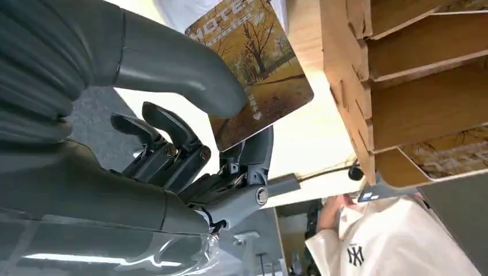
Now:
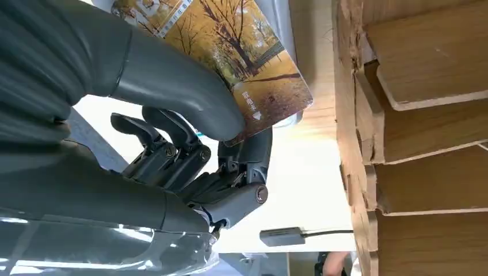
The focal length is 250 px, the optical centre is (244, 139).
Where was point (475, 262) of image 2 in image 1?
[439, 121]
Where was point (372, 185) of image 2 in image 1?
[365, 56]
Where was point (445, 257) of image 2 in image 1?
[419, 123]
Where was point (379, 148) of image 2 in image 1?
[368, 22]
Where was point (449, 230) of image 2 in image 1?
[420, 106]
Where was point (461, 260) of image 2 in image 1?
[430, 122]
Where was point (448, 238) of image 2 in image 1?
[420, 111]
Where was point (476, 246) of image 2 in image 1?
[439, 111]
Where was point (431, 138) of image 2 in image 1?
[402, 15]
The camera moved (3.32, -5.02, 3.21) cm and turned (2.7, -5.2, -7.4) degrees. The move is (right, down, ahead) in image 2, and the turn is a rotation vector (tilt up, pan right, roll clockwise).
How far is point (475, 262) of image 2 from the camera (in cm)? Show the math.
Same point in image 1: (439, 121)
Lens distortion: small
Without the rotation = (439, 121) rotated by (-2.7, 5.2, 7.4) degrees = (478, 161)
Shift in y = 161 - 262 = -101 px
Pixels from centre = 161 - 139 = 22 px
Depth = (focal length * move down - pixels from centre * move ahead) / shift = (250 * (-5.02) - 22 * 3.21) / (-101) = (-1255 - 70.62) / (-101) = -1325.62 / (-101) = 13.1 cm
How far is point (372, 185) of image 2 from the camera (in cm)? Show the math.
Same point in image 1: (365, 56)
Lens distortion: small
Without the rotation = (365, 56) rotated by (-2.7, 5.2, 7.4) degrees = (402, 83)
Shift in y = 83 - 185 = -102 px
Pixels from centre = 83 - 139 = -56 px
Depth = (focal length * move down - pixels from centre * move ahead) / shift = (250 * (-5.02) - (-56) * 3.21) / (-102) = (-1255 - (-179.76)) / (-102) = -1075.24 / (-102) = 10.5 cm
